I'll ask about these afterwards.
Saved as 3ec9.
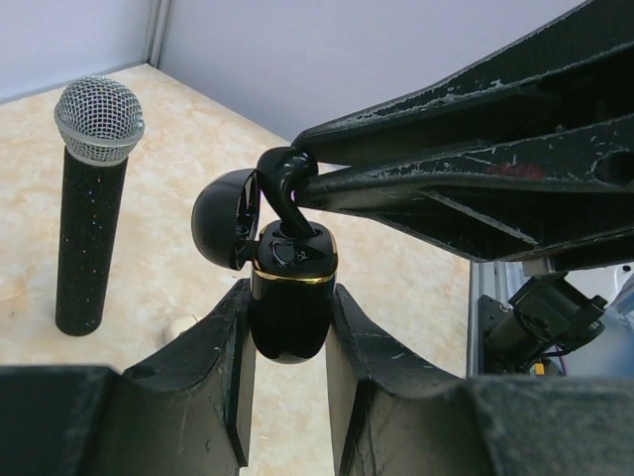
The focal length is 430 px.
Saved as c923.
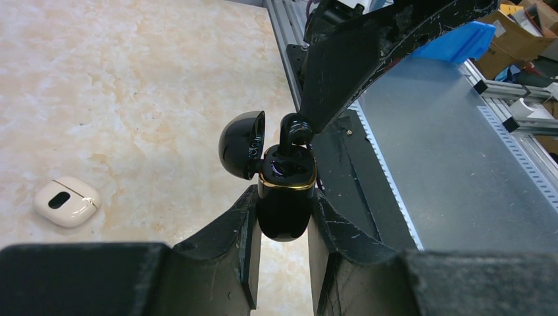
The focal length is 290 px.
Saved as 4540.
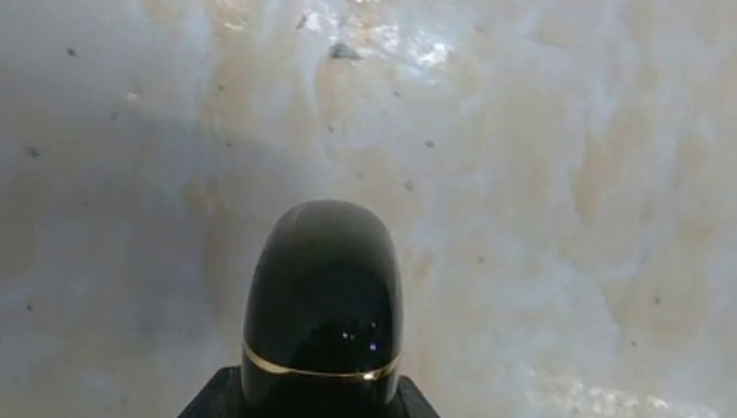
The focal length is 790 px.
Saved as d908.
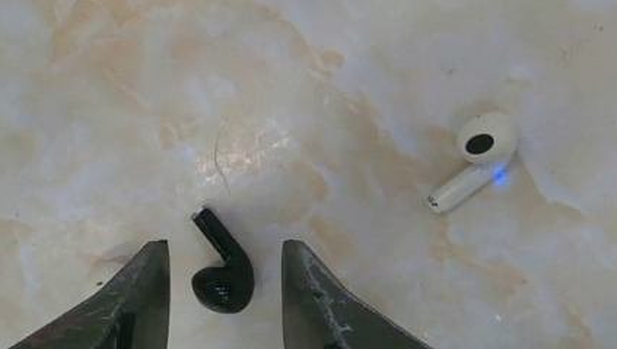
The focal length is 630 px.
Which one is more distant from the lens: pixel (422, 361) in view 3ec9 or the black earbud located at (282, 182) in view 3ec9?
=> That's the black earbud located at (282, 182) in view 3ec9.
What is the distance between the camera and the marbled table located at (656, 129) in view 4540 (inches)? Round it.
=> It's roughly 8 in from the lens.
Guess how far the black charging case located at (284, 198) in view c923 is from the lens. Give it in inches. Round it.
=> Roughly 4 in from the viewpoint.
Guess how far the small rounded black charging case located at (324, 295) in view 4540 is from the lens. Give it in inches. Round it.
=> 4 in, roughly.
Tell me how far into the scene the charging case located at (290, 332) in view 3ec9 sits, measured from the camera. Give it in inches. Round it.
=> The camera is 4 in from the charging case located at (290, 332) in view 3ec9.
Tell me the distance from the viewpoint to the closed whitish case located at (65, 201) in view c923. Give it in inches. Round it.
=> The closed whitish case located at (65, 201) in view c923 sits about 11 in away.
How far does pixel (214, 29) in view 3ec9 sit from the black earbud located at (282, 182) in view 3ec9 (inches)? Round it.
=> Around 31 in, point to point.
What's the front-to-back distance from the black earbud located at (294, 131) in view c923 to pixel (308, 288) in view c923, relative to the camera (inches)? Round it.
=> Pixel (308, 288) in view c923 sits 7 in further back.
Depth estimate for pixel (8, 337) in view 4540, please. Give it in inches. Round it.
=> Approximately 6 in.
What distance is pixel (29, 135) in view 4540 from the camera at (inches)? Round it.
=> Roughly 6 in from the viewpoint.
